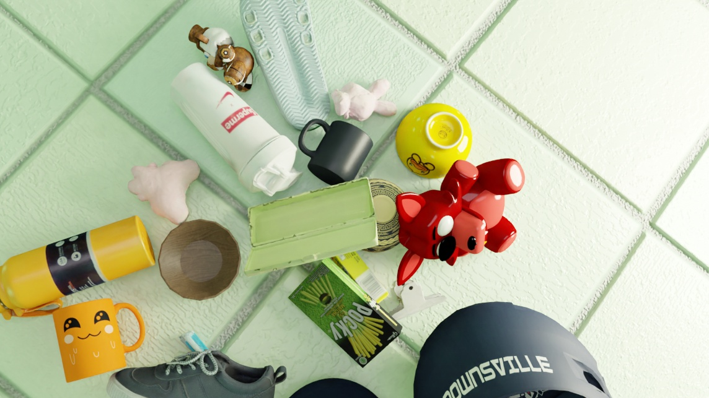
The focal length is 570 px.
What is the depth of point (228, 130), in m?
0.782
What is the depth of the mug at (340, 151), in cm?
84.4
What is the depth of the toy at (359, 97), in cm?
88.1
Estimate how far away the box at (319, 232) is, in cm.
79.5
